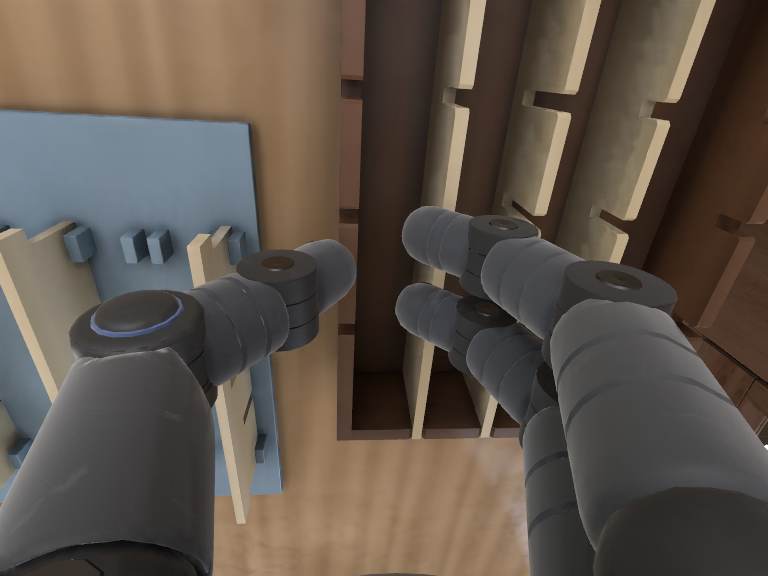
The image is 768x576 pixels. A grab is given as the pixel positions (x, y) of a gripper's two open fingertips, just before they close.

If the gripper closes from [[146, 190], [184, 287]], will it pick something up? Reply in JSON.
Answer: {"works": true}

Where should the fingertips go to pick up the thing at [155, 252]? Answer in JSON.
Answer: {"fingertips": [[153, 198], [177, 281]]}

